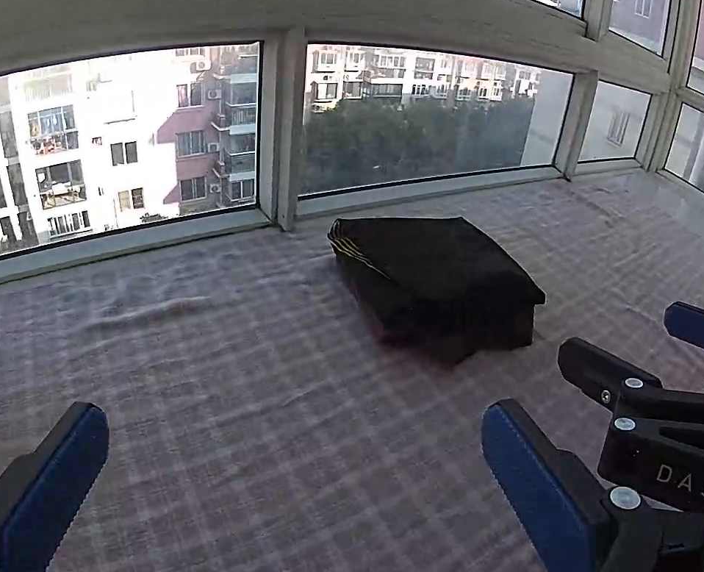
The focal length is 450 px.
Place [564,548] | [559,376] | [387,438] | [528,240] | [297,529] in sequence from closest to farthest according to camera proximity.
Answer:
[564,548] < [297,529] < [387,438] < [559,376] < [528,240]

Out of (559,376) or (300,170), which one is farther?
(300,170)

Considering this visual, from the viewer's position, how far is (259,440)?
41.2cm

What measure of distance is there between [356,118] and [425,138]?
0.18 m

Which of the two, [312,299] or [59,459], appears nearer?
[59,459]

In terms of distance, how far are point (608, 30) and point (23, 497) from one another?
4.481 ft

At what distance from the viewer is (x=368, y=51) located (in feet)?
2.29

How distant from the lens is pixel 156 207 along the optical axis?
0.65m

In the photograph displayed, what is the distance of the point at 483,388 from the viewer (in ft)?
1.66

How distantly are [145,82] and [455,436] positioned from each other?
23.44 inches

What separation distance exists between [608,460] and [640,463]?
0.42 inches

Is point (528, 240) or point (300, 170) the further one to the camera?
point (528, 240)

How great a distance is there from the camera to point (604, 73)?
1017 millimetres

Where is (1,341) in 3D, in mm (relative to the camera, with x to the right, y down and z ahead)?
(-431, 74, 436)

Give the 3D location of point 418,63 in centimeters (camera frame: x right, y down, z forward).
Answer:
(13.4, -41.0, 76.7)

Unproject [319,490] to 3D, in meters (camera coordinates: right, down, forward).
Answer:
(-0.025, 0.184, 0.379)

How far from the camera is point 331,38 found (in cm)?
60.3

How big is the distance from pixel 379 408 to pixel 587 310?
16.22 inches

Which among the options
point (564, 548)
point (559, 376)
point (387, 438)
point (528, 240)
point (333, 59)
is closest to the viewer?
point (564, 548)

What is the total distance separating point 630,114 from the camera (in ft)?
4.46

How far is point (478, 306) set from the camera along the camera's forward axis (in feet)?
1.78

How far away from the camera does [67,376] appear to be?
42.3 centimetres

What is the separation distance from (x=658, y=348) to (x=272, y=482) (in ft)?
2.00
